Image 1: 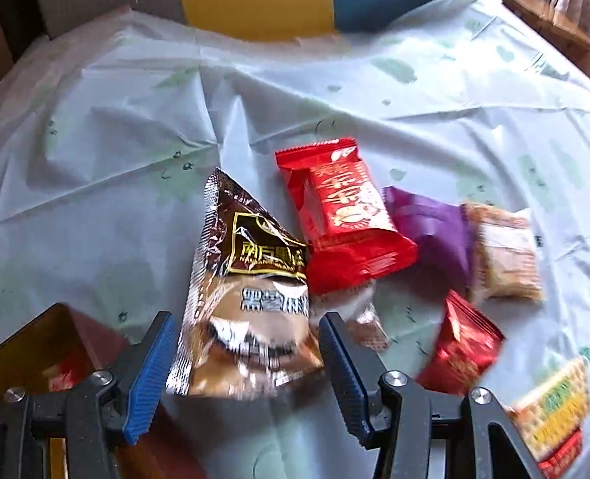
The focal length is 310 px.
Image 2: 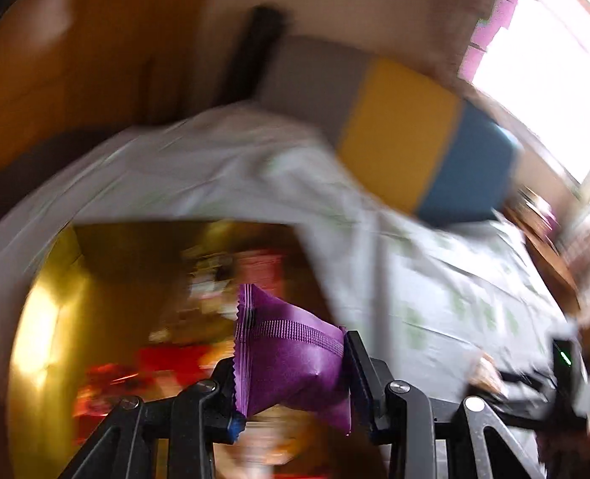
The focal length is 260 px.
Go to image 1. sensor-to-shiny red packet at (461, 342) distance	138 millimetres
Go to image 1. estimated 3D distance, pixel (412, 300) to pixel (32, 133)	387 millimetres
